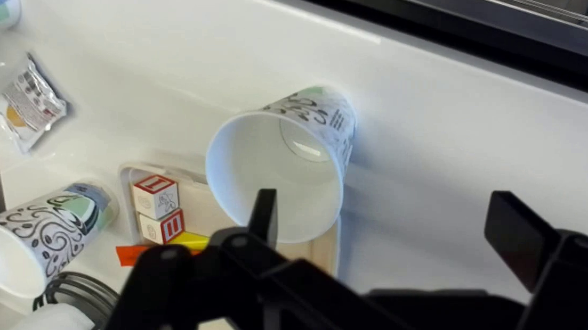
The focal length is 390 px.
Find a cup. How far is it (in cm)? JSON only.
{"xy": [23, 244], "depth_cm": 34.3}
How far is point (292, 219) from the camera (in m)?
0.257
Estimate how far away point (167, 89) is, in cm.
36.1
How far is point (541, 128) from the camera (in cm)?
27.8
